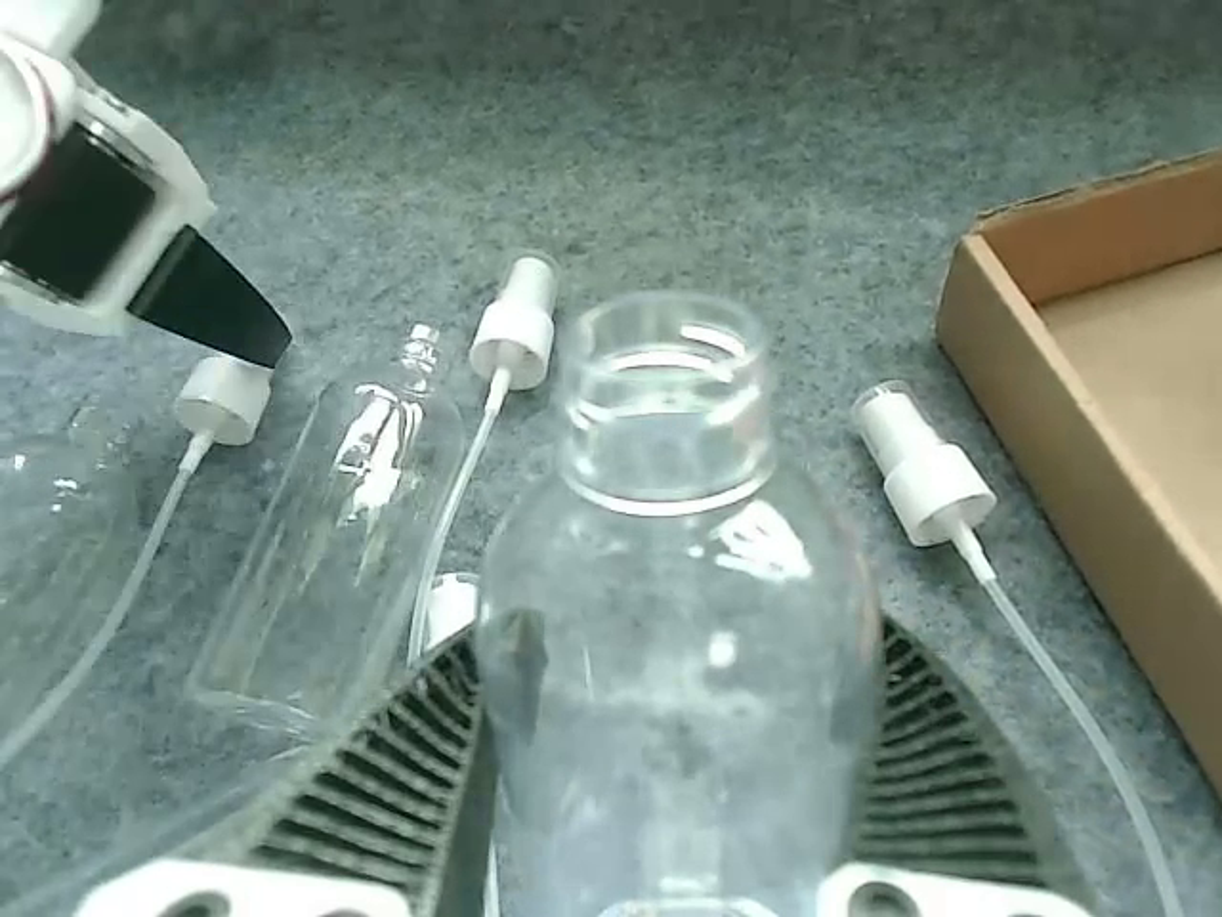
the bottle seen at (x=308, y=639) longest dimension = 11 centimeters.
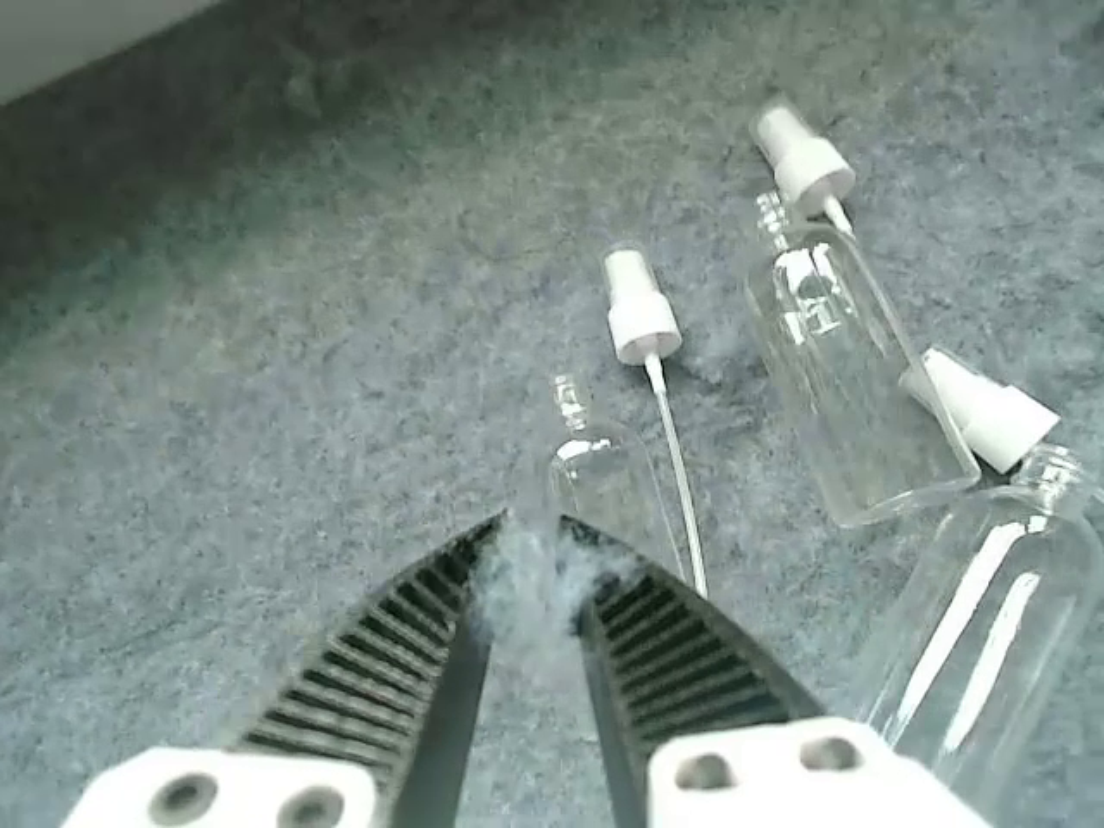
the small bottle seen at (x=884, y=457) longest dimension = 11 centimeters.
